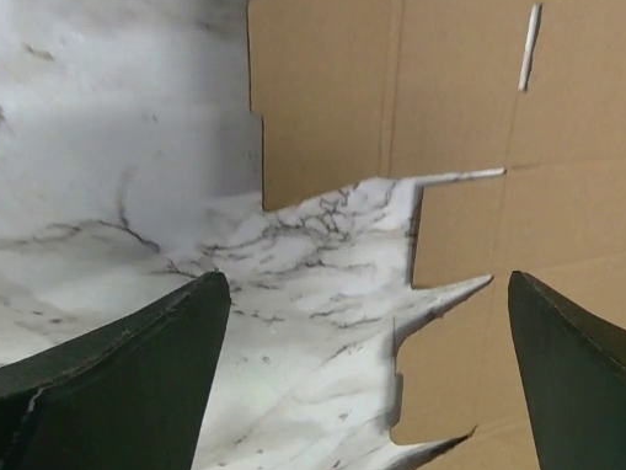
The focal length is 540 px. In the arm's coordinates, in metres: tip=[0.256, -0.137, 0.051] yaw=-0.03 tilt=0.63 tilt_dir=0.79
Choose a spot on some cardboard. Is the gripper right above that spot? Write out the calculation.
Cardboard: pixel (599, 52)
Where the gripper would land: (316, 226)
Gap right in the picture ≈ 0.117 m
Gap up in the picture ≈ 0.051 m
Picture right, in the arm's axes = (cos(yaw), sin(yaw)) = (cos(-0.03), sin(-0.03)) = (1.000, -0.030)
Picture up, in the arm's axes = (-sin(yaw), cos(yaw)) = (0.030, 1.000)
Move = gap right · picture right + gap up · picture up = 0.117 · (1.000, -0.030) + 0.051 · (0.030, 1.000) = (0.119, 0.047) m
Target = tip + move = (0.256, -0.137) + (0.119, 0.047) = (0.375, -0.090) m
Length of the move = √(0.119² + 0.047²) = 0.128 m
Lined up (within 0.02 m)? 0.128 ≥ 0.02, so no
